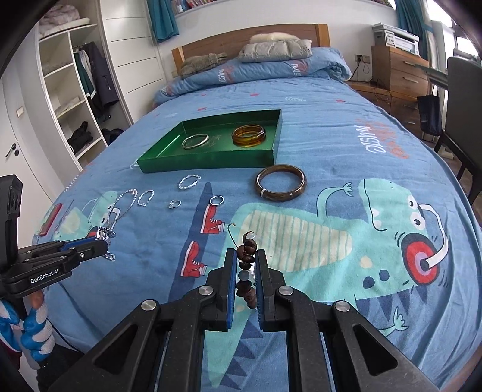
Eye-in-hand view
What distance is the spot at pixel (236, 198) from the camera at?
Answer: 26.2 centimetres
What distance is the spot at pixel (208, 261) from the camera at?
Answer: 20.5 centimetres
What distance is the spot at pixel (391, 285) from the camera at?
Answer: 13.6 centimetres
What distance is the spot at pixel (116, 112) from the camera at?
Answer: 126.4 centimetres
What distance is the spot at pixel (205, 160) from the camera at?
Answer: 31.9 centimetres
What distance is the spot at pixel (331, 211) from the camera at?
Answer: 21.5 centimetres
